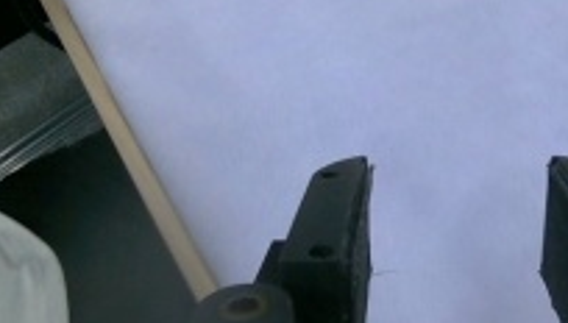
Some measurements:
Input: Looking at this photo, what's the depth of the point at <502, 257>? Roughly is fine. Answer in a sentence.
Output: Relative to the camera, the point at <502, 257> sits at a depth of 172 mm.
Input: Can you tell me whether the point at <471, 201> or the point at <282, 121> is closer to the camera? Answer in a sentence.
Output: Comparing the point at <471, 201> and the point at <282, 121>, the smaller distance from the camera belongs to the point at <471, 201>.
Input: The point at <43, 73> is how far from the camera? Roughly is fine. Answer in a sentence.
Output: The range from the camera to the point at <43, 73> is 1718 mm.
